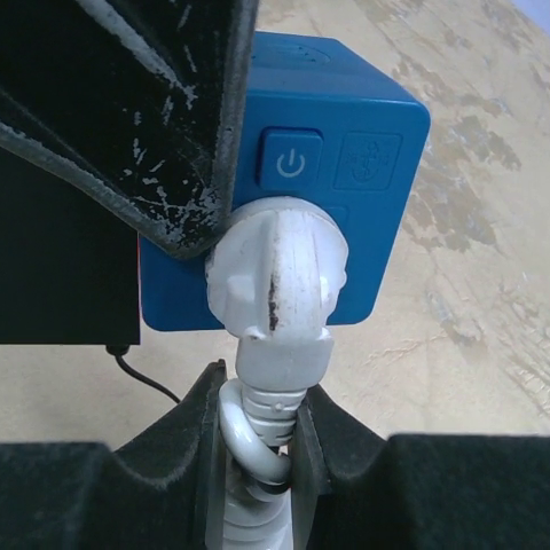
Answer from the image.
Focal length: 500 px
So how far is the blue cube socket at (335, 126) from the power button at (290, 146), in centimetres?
1.0 cm
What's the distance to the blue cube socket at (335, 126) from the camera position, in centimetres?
9.7 cm
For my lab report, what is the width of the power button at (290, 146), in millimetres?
12 mm
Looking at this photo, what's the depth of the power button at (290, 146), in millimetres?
97 mm
